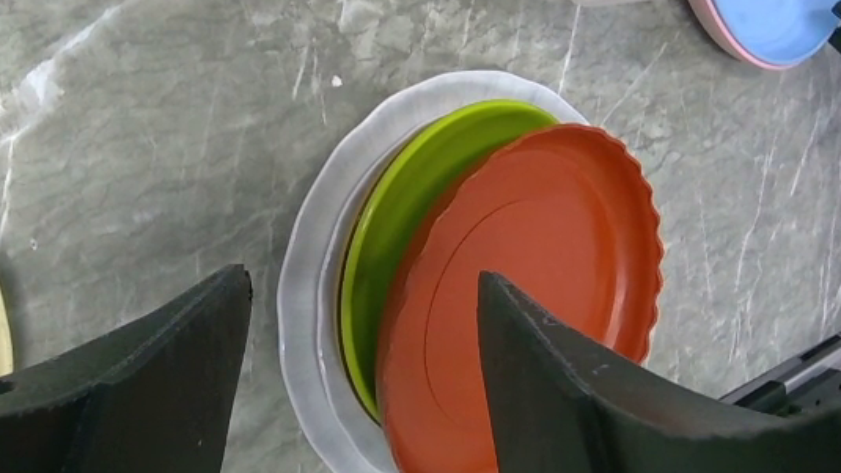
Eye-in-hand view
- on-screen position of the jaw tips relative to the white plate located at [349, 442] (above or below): above
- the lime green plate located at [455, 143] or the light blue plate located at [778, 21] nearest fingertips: the lime green plate
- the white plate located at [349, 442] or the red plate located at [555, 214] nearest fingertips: the white plate
